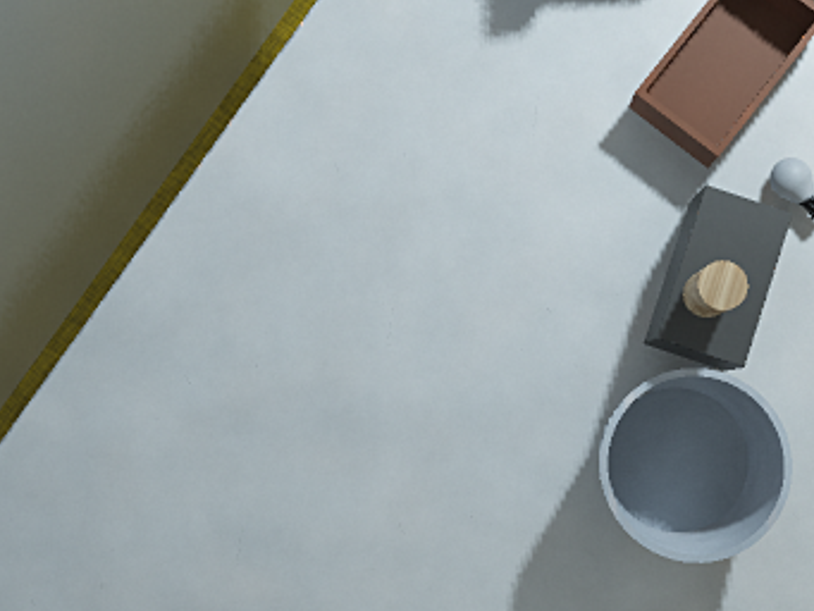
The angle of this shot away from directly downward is 6°.
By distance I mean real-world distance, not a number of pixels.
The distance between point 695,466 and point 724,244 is 0.135 m.
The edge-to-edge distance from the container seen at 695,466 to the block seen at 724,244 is 0.008 m.
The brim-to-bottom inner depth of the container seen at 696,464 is 0.072 m.
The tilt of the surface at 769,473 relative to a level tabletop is 86°.
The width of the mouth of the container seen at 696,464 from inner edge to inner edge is 0.092 m.
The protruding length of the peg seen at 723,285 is 0.053 m.
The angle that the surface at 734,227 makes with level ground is 0°.
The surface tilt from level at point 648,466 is 0°.
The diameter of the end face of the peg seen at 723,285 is 0.025 m.
